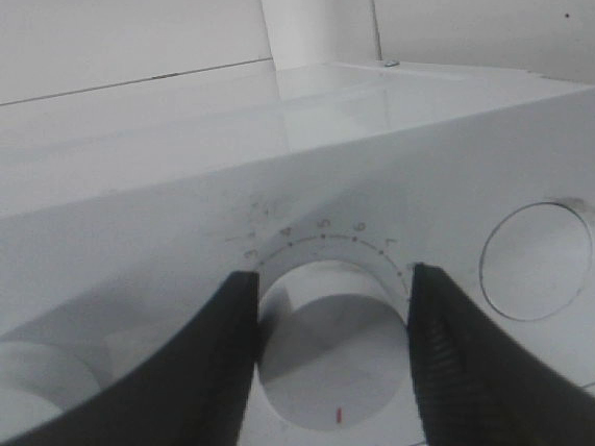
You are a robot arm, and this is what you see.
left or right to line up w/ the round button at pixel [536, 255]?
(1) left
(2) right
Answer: 2
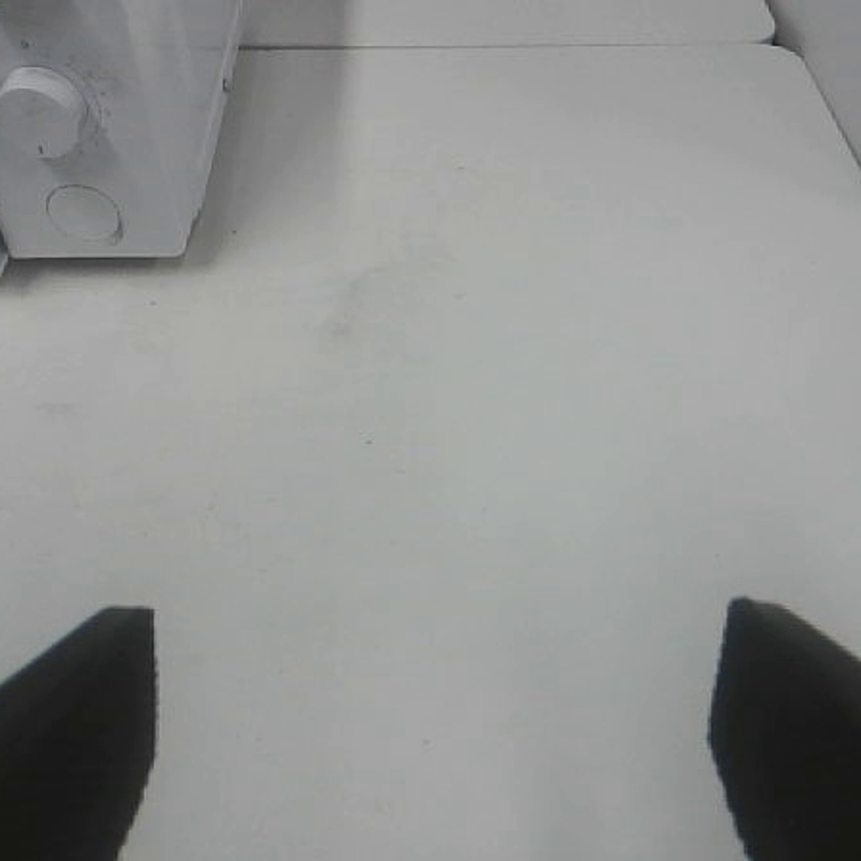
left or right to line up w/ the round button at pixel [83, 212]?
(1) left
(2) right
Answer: 1
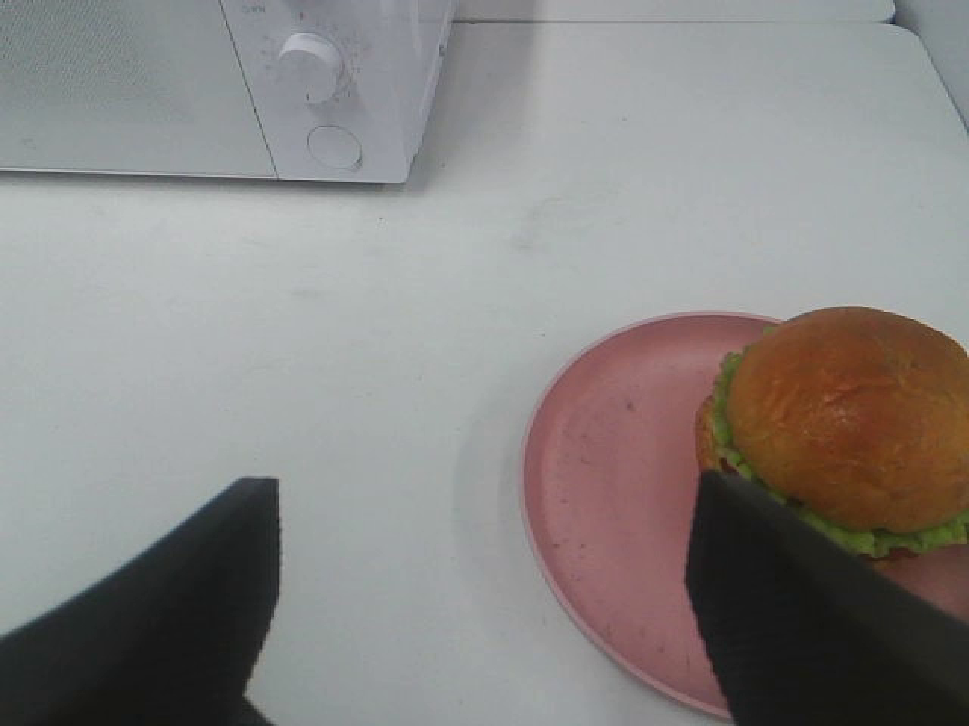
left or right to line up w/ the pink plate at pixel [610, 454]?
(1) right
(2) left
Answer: 1
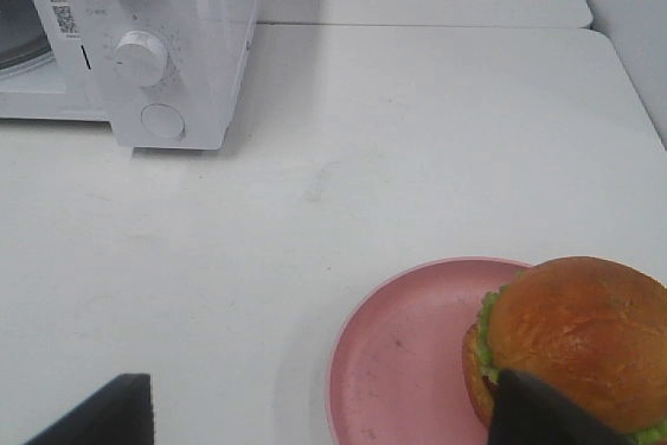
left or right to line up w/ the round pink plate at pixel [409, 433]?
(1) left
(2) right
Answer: 2
